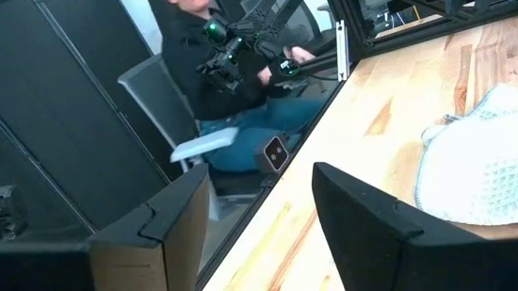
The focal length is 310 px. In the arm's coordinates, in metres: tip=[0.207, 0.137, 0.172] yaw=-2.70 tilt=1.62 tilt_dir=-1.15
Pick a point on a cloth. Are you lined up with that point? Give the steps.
Cloth: at (474, 176)
Going straight down, the gripper lands: below the picture
Gap right in the picture ≈ 0.144 m
Gap up in the picture ≈ 0.145 m
Picture right, in the arm's axes = (cos(yaw), sin(yaw)) = (cos(-2.70), sin(-2.70)) = (-0.904, -0.427)
Picture up, in the arm's axes = (-sin(yaw), cos(yaw)) = (0.427, -0.904)
Move = gap right * picture right + gap up * picture up = 0.144 * (-0.904, -0.427) + 0.145 * (0.427, -0.904) = (-0.068, -0.193) m
New position = tip + move = (0.207, 0.137) + (-0.068, -0.193) = (0.139, -0.056) m
Distance to move = sqrt((-0.068)^2 + (-0.193)^2) = 0.205 m
Lined up (within 0.02 m)? 0.205 >= 0.02, so no
